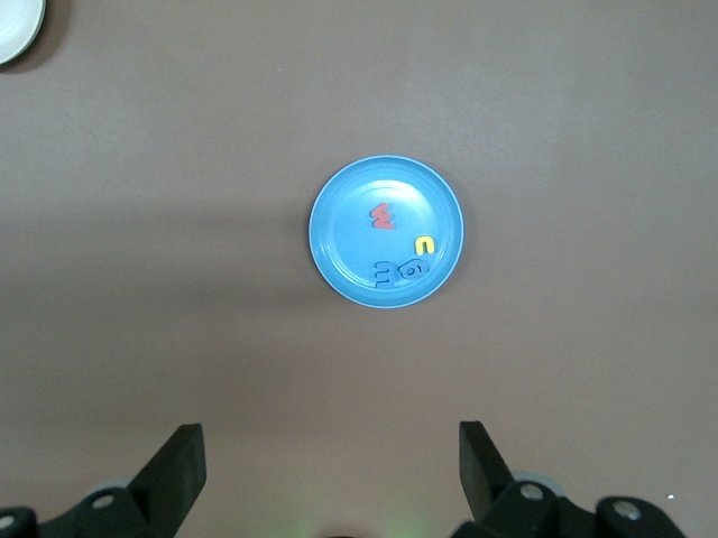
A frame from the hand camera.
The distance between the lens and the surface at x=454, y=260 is 0.560 meters.
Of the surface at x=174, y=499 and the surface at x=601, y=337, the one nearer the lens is the surface at x=174, y=499.
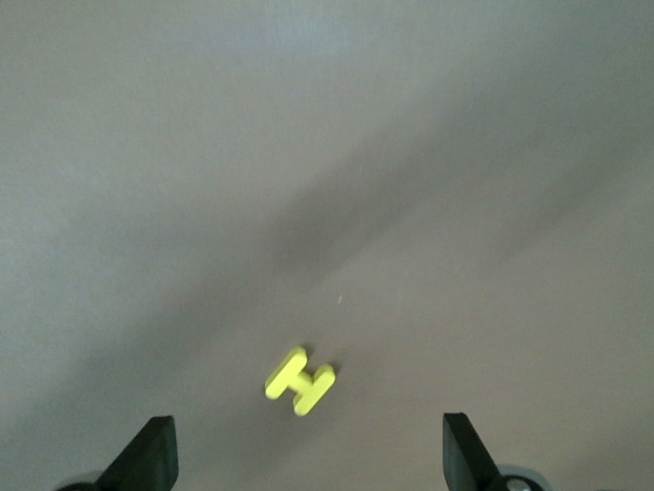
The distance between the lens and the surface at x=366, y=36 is 0.215 meters.
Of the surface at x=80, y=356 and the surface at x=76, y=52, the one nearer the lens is the surface at x=76, y=52.
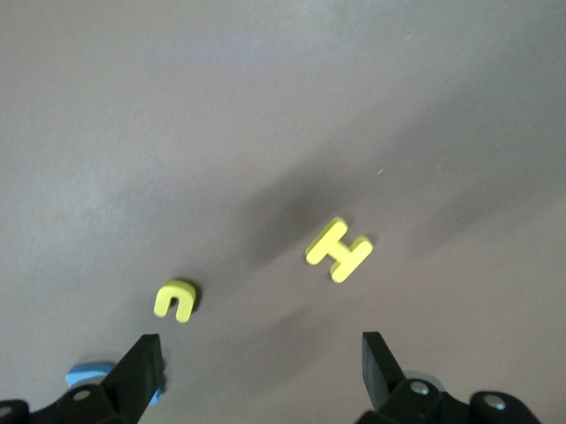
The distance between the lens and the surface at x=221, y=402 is 0.252 meters.
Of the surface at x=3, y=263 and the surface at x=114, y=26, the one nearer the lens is the surface at x=114, y=26.
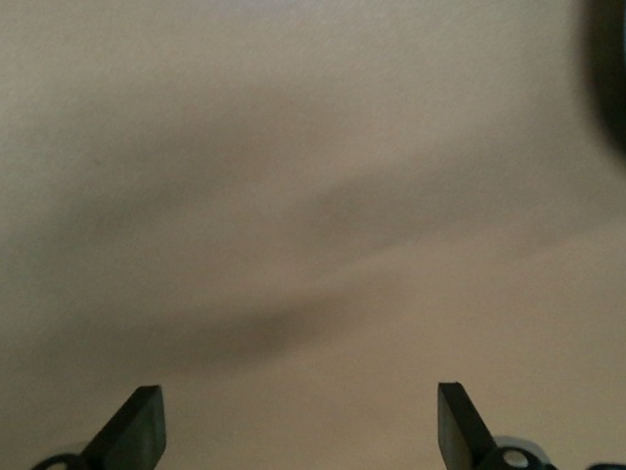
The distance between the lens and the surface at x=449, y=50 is 0.204 meters.
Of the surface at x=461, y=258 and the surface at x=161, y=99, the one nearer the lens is the surface at x=161, y=99.
